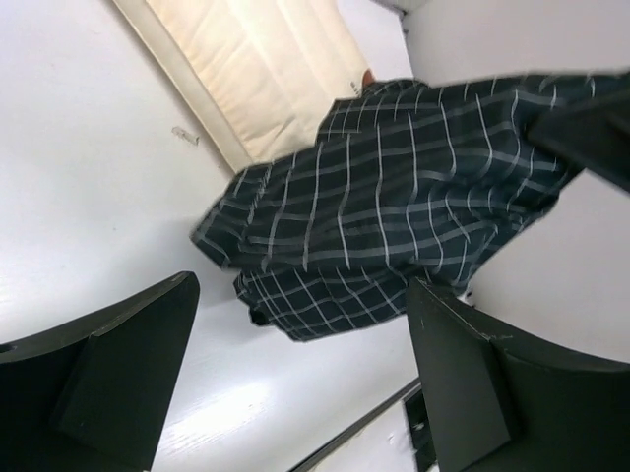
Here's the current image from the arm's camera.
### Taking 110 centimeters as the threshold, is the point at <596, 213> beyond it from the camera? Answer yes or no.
no

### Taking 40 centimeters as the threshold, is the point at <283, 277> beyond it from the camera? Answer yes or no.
no

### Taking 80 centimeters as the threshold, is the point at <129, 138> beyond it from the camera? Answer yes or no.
no

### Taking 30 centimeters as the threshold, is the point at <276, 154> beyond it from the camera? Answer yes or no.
yes

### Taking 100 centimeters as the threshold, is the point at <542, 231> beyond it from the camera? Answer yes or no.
no

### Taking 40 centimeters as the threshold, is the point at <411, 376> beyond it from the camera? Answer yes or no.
yes

